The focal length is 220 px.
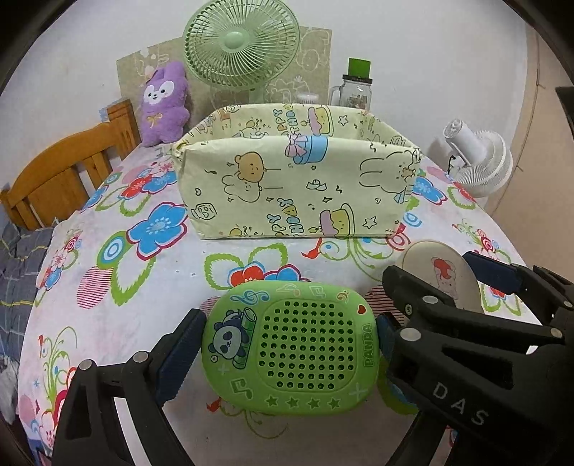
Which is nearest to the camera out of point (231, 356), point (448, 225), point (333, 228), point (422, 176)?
point (231, 356)

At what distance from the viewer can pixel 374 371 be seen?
0.293 ft

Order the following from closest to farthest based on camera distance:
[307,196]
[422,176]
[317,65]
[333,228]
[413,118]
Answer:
[307,196], [333,228], [422,176], [317,65], [413,118]

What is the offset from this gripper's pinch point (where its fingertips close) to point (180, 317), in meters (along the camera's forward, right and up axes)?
(0.020, -0.084, -0.017)

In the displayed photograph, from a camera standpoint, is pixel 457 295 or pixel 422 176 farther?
pixel 422 176

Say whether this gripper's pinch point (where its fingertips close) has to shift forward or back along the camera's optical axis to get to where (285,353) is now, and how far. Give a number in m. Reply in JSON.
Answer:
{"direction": "back", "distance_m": 0.033}

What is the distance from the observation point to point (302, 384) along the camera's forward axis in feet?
0.29

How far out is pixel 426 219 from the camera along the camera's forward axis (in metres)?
0.23

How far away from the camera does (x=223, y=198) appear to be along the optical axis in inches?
6.52

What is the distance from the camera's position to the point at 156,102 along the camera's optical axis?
1.173 feet

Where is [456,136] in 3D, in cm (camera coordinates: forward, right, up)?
(46.8, 52.2, 35.7)

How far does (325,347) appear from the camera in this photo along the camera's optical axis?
0.10m

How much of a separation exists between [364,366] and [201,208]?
16.2 cm

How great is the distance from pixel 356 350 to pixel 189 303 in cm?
12.9

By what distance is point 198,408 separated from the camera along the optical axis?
10.7cm

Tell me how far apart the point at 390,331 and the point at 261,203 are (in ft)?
0.43

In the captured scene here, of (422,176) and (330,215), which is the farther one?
(422,176)

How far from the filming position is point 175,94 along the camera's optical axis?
0.37 metres

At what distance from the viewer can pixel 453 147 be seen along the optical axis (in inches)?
20.64

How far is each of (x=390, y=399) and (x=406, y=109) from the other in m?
0.79

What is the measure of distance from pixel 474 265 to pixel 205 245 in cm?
23.2

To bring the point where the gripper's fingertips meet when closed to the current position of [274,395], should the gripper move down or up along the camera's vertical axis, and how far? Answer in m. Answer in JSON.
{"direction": "down", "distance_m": 0.031}

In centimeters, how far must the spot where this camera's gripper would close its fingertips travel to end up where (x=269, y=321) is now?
2.5

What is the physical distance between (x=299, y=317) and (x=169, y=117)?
1.724 ft

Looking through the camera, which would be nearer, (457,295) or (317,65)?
(457,295)

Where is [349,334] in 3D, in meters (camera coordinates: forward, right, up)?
(0.103, 0.030, -0.042)

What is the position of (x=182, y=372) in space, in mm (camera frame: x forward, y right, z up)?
(76, -46, -52)
